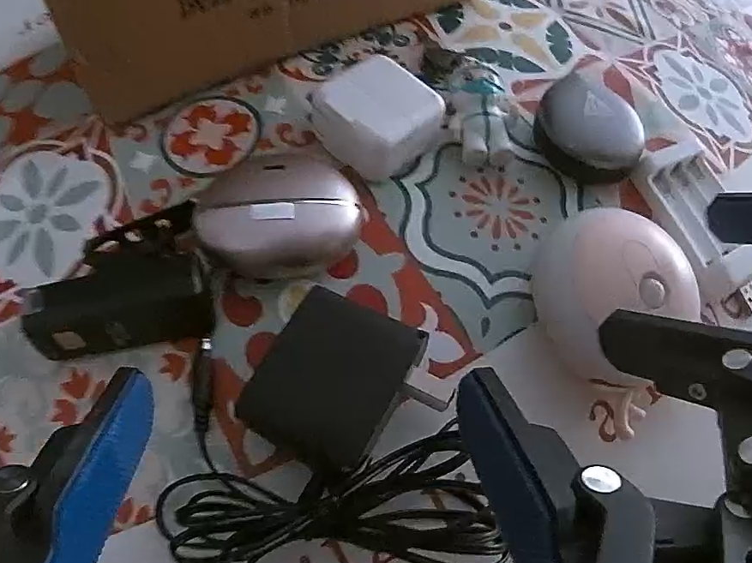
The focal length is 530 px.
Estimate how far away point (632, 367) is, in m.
0.116
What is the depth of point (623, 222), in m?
0.170
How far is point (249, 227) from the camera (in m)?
0.182
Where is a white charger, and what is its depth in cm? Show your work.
Pixel: (375, 115)
Endpoints: (344, 71), (413, 161)
Span in pixels = √((413 − 344)² + (161 − 71)²) = 113 px
True span ≈ 4.8 cm
Distance from the camera = focal length × true span ÷ span in pixels = 530 × 4.8 ÷ 113 = 22.5 cm
